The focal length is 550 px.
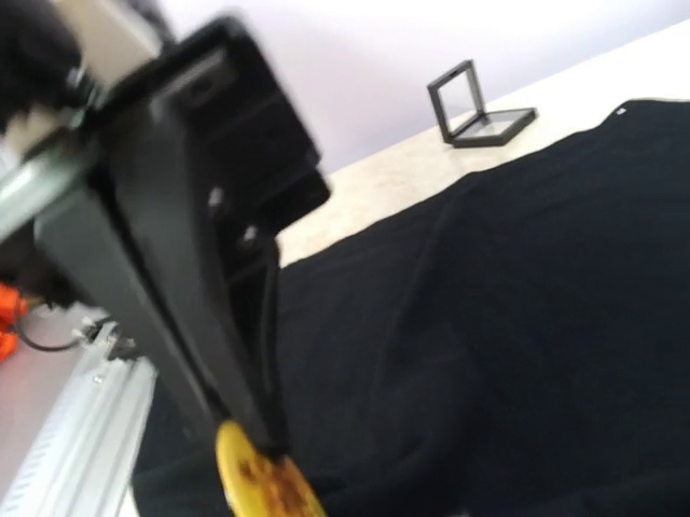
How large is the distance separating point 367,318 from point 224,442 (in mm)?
252

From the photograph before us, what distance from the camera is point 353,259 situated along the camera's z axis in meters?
0.442

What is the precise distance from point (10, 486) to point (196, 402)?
36.7 cm

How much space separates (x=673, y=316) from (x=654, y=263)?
0.046 m

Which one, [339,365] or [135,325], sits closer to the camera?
[135,325]

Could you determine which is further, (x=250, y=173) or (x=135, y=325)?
(x=250, y=173)

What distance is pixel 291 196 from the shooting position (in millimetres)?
171

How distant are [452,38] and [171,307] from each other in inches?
25.07

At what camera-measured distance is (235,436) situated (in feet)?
0.373

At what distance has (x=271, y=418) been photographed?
0.119 metres

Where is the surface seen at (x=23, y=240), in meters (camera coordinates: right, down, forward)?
(-0.085, -0.005, 0.135)

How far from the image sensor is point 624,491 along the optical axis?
18.1 cm

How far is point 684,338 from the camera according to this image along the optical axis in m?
0.227

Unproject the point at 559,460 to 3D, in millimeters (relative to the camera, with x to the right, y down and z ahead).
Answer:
(89, 82, 207)

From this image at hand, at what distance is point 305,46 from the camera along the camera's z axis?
66.2 centimetres

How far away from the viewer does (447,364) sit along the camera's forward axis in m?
0.283

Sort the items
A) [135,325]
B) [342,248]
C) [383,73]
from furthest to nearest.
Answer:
[383,73] > [342,248] > [135,325]

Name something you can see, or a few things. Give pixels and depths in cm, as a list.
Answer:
- brooch (253,479): 10.6 cm
